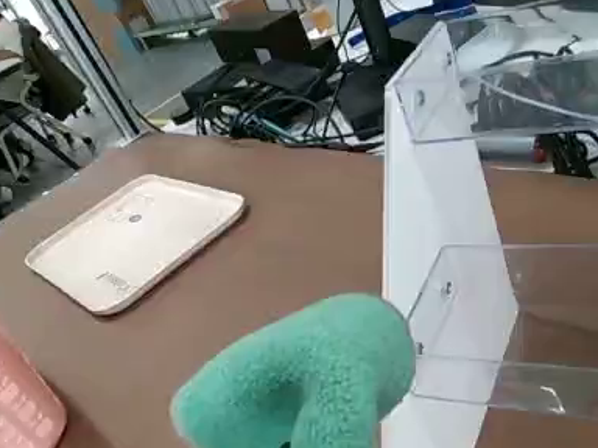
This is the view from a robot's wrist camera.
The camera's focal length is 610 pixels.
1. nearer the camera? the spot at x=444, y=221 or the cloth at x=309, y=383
the cloth at x=309, y=383
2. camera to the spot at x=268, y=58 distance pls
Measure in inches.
42.1 in
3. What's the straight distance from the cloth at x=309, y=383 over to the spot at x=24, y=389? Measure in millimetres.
428 mm
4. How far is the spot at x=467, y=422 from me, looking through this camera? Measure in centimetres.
34.4 cm
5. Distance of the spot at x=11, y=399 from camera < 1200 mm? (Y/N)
Y
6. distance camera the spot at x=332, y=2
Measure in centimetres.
133.5 cm
